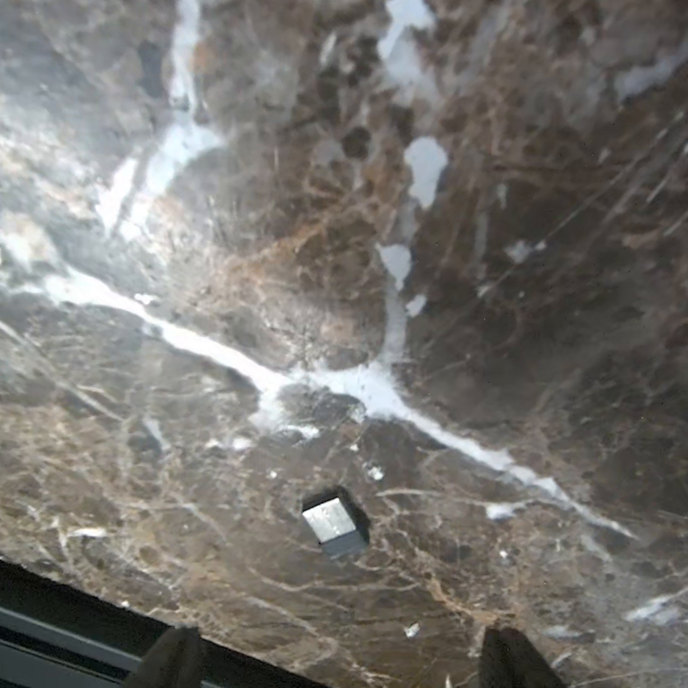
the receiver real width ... 0.016m.
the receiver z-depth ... 0.145m.
